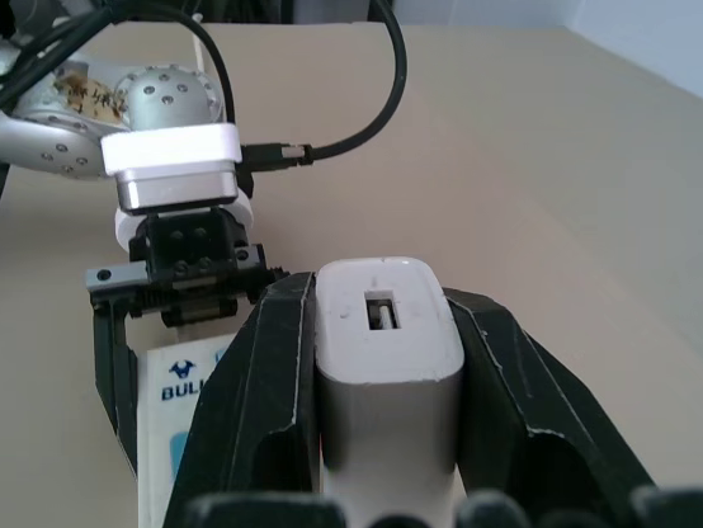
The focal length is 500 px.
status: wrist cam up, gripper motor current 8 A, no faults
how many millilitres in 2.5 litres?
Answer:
2500 mL
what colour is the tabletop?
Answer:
Beige / light tan
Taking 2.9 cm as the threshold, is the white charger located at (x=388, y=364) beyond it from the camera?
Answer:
yes
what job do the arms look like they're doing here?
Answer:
Handling a charger and a power strip, maybe plugging in
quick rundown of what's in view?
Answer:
A white charger-like block in black gripper jaws, a second robot arm with its own gripper, a white box-shaped item with printed lettering, black cables and a table.
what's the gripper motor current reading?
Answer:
It's reading 8 A.
